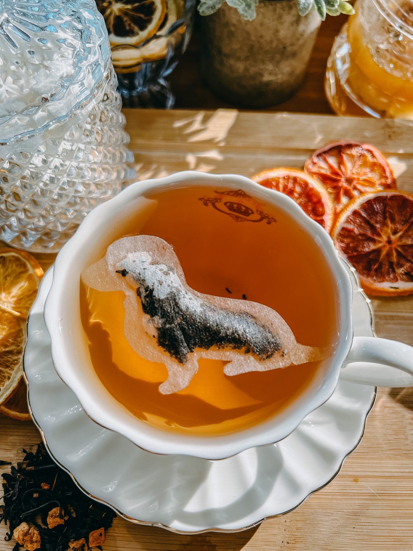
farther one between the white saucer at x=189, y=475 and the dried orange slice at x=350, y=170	dried orange slice
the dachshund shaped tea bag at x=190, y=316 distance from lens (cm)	24.8
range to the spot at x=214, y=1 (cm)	27.6
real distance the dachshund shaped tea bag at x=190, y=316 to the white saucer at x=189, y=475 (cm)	6.1
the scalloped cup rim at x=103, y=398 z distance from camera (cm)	22.9
